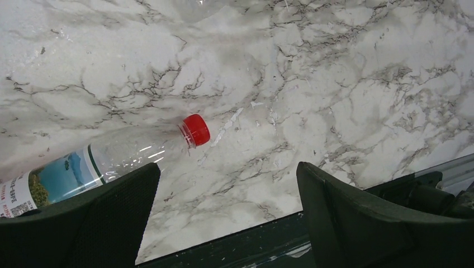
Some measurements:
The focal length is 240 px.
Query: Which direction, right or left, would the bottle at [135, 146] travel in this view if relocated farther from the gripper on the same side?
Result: left
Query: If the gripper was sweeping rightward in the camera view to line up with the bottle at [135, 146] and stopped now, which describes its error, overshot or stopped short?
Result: overshot
